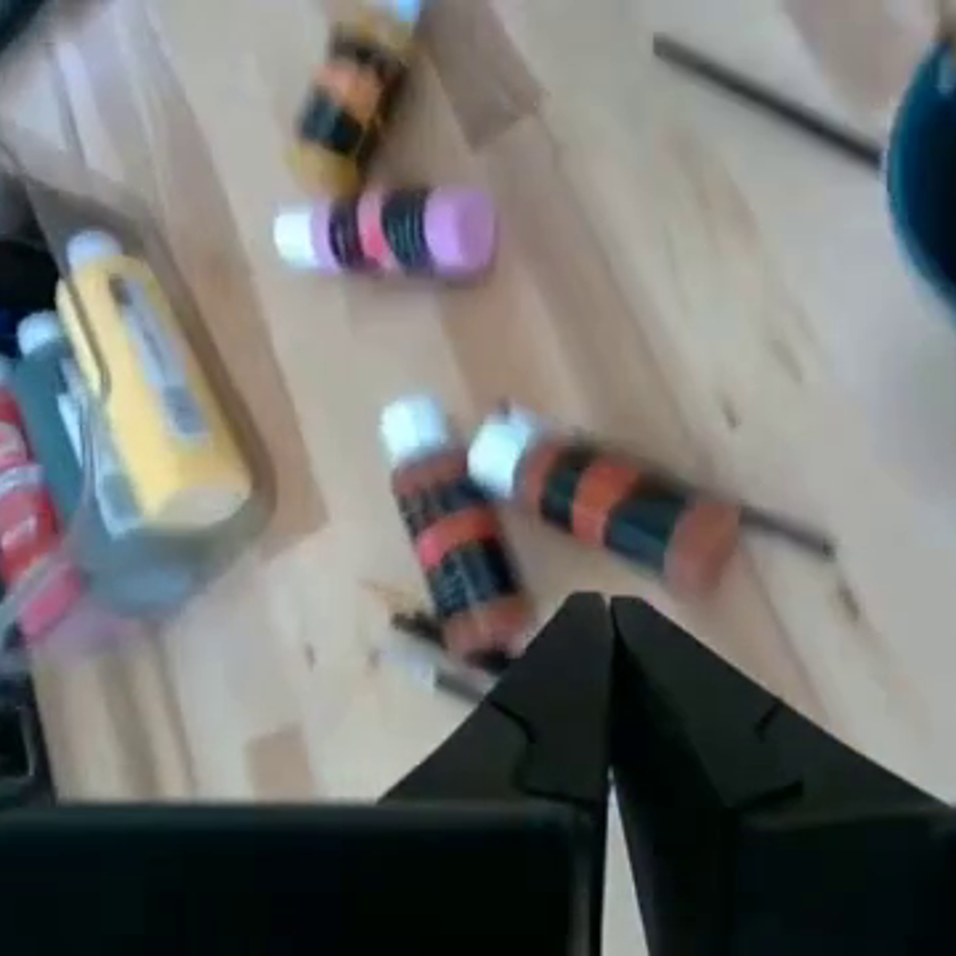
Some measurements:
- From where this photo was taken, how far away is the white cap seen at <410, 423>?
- roughly 341 mm
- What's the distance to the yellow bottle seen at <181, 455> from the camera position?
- roughly 378 mm
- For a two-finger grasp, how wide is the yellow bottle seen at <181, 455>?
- roughly 43 mm
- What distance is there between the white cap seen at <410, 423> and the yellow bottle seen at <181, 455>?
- roughly 112 mm
